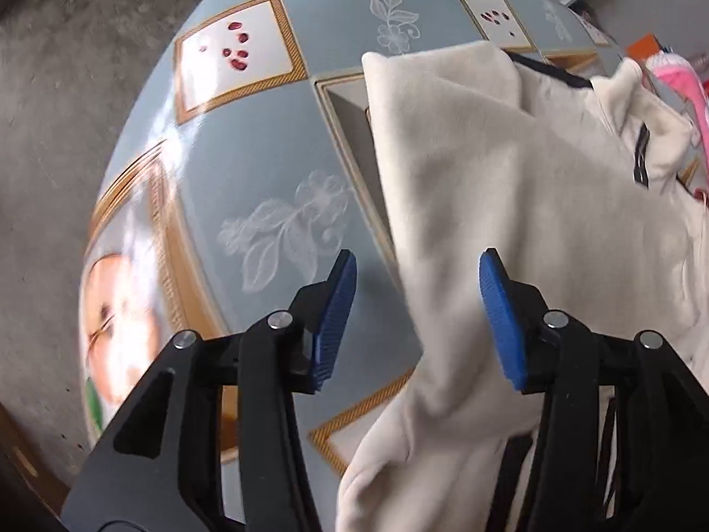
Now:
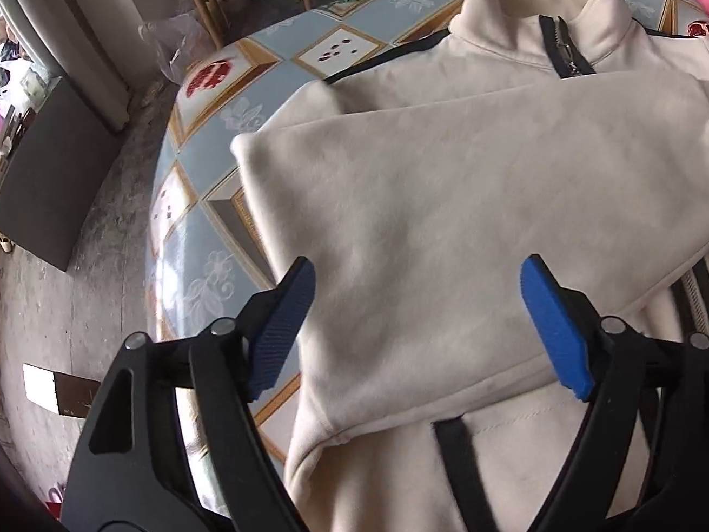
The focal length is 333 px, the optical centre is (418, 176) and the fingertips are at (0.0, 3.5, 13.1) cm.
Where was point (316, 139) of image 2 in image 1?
[506, 123]
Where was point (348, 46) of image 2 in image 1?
[507, 23]
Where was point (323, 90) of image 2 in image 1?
[511, 66]
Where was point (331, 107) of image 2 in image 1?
[514, 91]
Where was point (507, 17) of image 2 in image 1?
[627, 107]
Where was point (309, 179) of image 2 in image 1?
[484, 162]
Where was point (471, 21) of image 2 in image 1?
[614, 96]
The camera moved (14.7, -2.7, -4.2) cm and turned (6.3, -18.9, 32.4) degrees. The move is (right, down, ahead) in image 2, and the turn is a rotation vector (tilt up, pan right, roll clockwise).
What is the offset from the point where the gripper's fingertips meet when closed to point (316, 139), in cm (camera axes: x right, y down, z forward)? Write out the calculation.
Same point in image 1: (506, 123)
Lens distortion: small
Without the rotation = (506, 123) rotated by (-6.3, 18.9, -32.4) degrees = (590, 78)
Shift in x = 590 − 316 = 274 px
Pixels from centre = 590 − 418 = 172 px
Depth = (focal length × move right − pixels from centre × move ahead) / shift = (333 × 14.7 − 172 × (-4.2)) / 274 = (4895.1 − (-722.4)) / 274 = 5617.5 / 274 = 20.5 cm
Right of the camera ≈ -6.5 cm
Down from the camera ≈ -2.4 cm
From the fingertips = (right, down, depth) − fingertips = (-6.5, -2.4, 20.5) − (0.0, 3.5, 13.1) = (-6.5, -5.9, 7.4) cm
Between the fingers? no
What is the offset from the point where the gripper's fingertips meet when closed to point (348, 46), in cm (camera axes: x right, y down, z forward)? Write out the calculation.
Same point in image 1: (507, 23)
Lens distortion: large, but it has little effect on this depth
Without the rotation = (507, 23) rotated by (-6.3, 18.9, -32.4) degrees = (528, -5)
Shift in x = 528 − 348 = 180 px
Pixels from centre = 528 − 418 = 110 px
Depth = (focal length × move right − pixels from centre × move ahead) / shift = (333 × 14.7 − 110 × (-4.2)) / 180 = (4895.1 − (-462)) / 180 = 5357.1 / 180 = 29.8 cm
Right of the camera ≈ -6.8 cm
Down from the camera ≈ -12.5 cm
From the fingertips = (right, down, depth) − fingertips = (-6.8, -12.5, 29.8) − (0.0, 3.5, 13.1) = (-6.8, -16.0, 16.7) cm
Between the fingers? no
